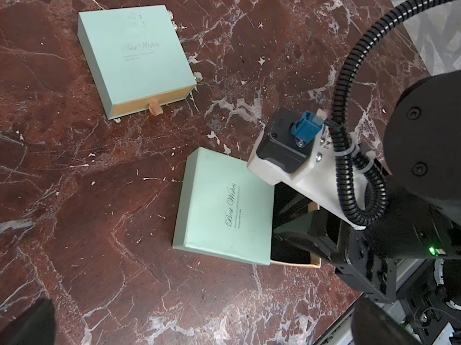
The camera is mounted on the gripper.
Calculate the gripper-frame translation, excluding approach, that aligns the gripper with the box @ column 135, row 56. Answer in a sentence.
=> Aligning the claw with the box @ column 135, row 56 in the tool frame takes 2.6 inches left and 1.2 inches up.
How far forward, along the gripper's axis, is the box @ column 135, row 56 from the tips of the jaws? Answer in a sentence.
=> Along the tool axis, the box @ column 135, row 56 sits beyond the tool tip by 9.3 inches.
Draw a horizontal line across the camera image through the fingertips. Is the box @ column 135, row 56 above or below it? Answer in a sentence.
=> The box @ column 135, row 56 appears above the fingertips in the camera image.
